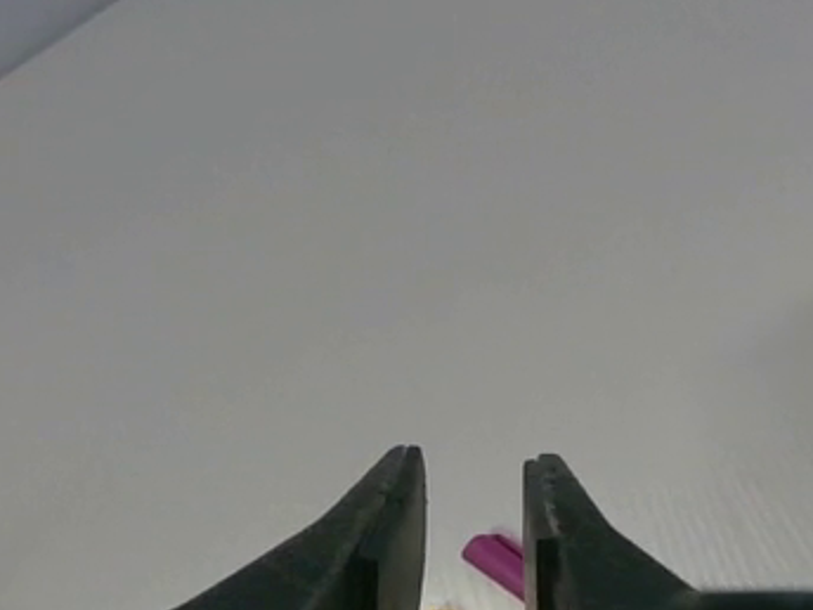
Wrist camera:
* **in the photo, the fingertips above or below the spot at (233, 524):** above
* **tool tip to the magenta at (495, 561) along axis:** 6.5 cm
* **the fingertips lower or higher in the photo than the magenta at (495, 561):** higher
